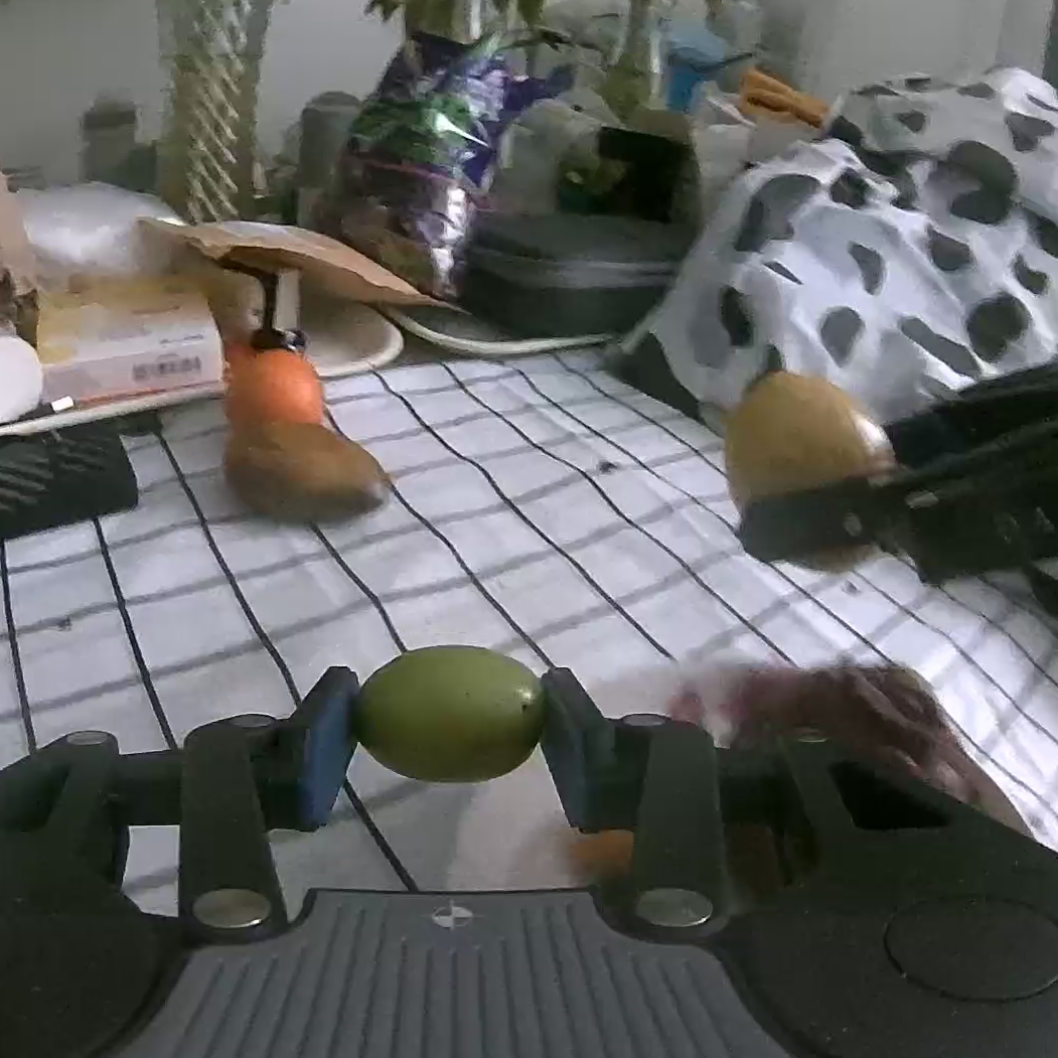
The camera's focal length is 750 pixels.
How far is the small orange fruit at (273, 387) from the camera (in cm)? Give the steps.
True span ≈ 4.7 cm
Endpoints: (226, 388), (322, 386)
Span in the image = √((322 − 226)² + (388 − 386)²) = 96 px
Depth = focal length × true span / span in the image = 750 × 4.7 / 96 = 36.7 cm
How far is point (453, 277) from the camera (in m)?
0.501
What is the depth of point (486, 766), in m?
0.134
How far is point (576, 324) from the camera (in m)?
0.496
